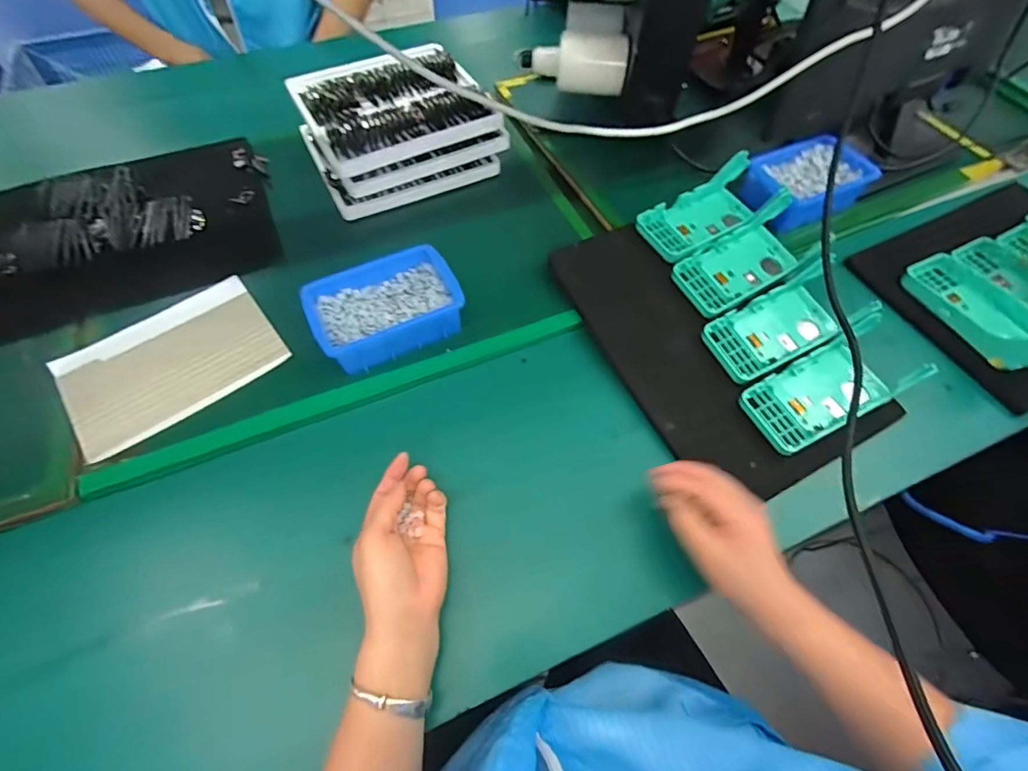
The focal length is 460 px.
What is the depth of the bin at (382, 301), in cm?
50.1
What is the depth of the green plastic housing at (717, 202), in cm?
56.0
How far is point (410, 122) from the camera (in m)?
0.59
